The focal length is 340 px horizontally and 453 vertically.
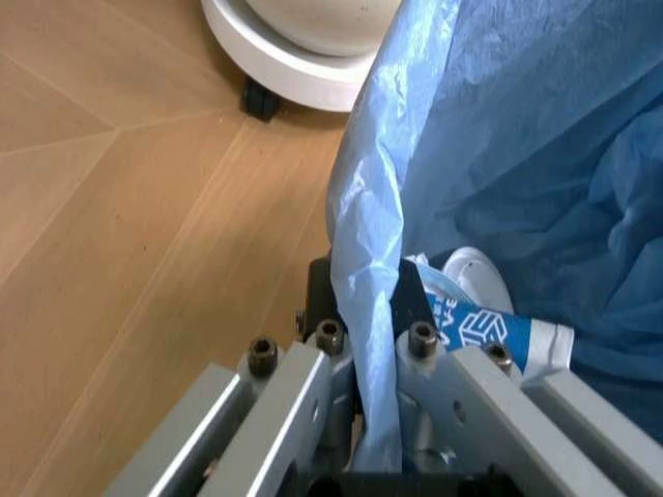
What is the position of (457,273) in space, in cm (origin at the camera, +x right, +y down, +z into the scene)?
(9.6, 1.4, 25.1)

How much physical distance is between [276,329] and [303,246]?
97mm

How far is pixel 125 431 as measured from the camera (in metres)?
0.368

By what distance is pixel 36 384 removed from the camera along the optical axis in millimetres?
368

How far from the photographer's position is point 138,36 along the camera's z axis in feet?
1.788

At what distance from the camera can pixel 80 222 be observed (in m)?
0.433

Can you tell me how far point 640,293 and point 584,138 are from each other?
7.5 cm

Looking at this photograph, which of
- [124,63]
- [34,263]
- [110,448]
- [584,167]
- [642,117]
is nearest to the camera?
[642,117]

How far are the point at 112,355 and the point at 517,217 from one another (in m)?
0.430

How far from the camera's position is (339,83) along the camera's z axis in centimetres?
45.4

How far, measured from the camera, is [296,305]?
44.6 cm

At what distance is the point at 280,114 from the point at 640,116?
45.6 cm

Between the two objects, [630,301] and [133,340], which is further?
[133,340]

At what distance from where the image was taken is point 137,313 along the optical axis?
0.409m

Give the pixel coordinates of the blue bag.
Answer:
(374,300)

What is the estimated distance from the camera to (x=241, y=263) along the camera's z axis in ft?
1.482

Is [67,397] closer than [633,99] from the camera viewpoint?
No

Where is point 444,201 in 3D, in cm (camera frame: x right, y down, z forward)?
(8.2, -2.5, 23.9)
